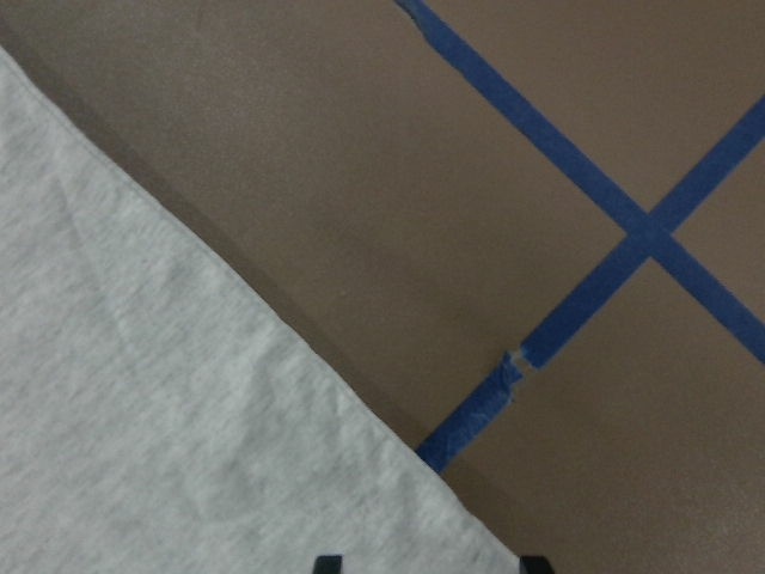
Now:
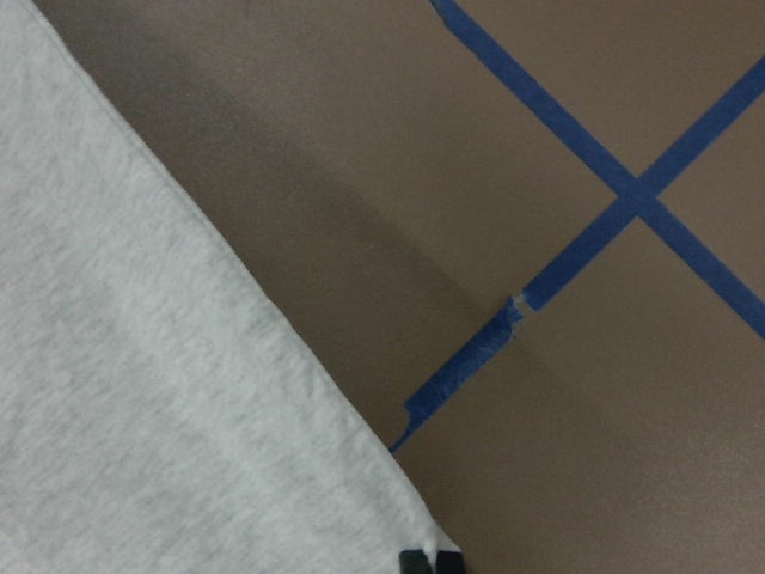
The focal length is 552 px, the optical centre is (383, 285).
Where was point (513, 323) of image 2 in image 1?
[511, 384]
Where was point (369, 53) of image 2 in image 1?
[340, 70]
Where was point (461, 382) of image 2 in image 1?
[451, 456]
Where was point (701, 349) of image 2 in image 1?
[730, 412]
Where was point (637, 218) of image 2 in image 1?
[650, 259]
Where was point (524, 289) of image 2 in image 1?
[522, 344]
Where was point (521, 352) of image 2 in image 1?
[521, 418]
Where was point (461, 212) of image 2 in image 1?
[448, 252]
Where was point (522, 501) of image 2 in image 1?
out of view
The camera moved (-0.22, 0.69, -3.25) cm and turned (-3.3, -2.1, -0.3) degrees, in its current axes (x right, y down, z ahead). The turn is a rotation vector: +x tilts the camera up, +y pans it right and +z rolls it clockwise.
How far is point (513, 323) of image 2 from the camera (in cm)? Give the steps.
In image 1: (511, 384)
Lens distortion: small
With the camera's turn undone = (511, 384) rotated by (3.3, 2.1, 0.3) degrees = (531, 353)
Disparity in y = 353 − 323 = 30 px
Pixels from centre = 353 − 285 = 68 px
Depth = (focal length × move down − pixels from centre × move ahead) / disparity = (552 × 0.69 − 68 × (-3.25)) / 30 = (380.88 − (-221)) / 30 = 601.88 / 30 = 20.1 cm
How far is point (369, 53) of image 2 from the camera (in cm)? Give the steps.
In image 1: (340, 70)
Lens distortion: small
With the camera's turn undone = (340, 70) rotated by (3.3, 2.1, 0.3) degrees = (361, 33)
Disparity in y = 33 − 53 = -20 px
Pixels from centre = 33 − 285 = -252 px
Depth = (focal length × move down − pixels from centre × move ahead) / disparity = (552 × 0.69 − (-252) × (-3.25)) / (-20) = (380.88 − 819) / (-20) = -438.12 / (-20) = 21.9 cm
